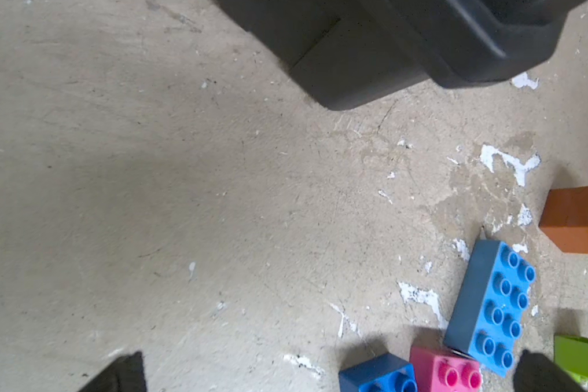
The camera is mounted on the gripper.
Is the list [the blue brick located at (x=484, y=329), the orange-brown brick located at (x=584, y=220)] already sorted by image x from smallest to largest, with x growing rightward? Yes.
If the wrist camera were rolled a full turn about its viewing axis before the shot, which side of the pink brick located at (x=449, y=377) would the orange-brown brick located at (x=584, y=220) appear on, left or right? Right.
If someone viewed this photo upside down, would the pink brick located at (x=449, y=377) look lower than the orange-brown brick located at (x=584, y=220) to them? No.
